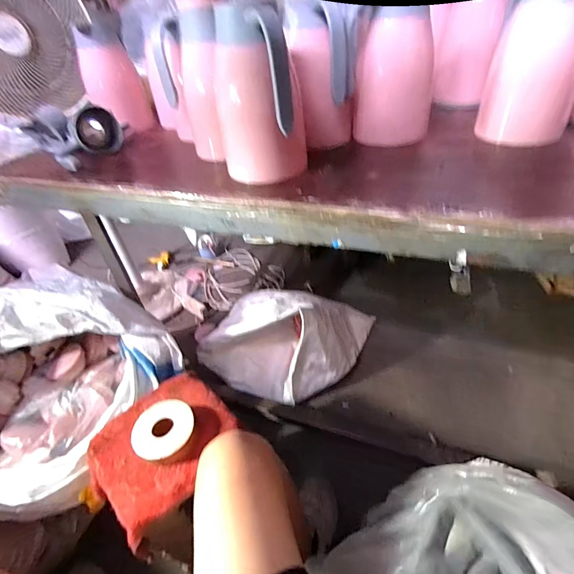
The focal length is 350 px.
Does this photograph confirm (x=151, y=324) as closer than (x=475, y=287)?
Yes

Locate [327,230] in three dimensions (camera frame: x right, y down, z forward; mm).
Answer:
(59, -80, 507)

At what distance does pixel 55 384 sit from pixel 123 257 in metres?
0.71

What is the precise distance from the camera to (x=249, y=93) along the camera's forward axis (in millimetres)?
533

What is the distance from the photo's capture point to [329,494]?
0.81 m

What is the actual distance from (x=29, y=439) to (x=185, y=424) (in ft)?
1.23

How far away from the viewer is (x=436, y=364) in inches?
43.08

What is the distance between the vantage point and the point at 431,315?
4.501 ft

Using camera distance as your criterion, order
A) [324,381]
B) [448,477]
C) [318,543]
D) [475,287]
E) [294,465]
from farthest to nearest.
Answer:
[475,287], [324,381], [294,465], [318,543], [448,477]

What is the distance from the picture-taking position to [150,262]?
175.1cm

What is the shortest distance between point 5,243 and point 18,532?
154.6 cm

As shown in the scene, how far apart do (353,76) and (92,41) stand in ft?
2.09

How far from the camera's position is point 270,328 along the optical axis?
1.11 m

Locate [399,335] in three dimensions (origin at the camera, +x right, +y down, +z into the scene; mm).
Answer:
(477, 209, 1463)

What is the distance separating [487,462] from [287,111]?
23.65 inches

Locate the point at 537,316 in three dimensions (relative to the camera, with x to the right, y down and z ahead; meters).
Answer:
(0.882, 0.108, 1.218)

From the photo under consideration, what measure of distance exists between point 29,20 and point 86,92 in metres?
0.18

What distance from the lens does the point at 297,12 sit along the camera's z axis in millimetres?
602

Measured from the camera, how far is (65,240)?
198.3 centimetres

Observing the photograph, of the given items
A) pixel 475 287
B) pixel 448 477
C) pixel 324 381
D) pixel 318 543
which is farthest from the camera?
pixel 475 287

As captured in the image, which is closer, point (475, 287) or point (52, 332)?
point (52, 332)

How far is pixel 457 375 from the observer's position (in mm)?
1059

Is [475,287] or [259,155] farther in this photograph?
[475,287]
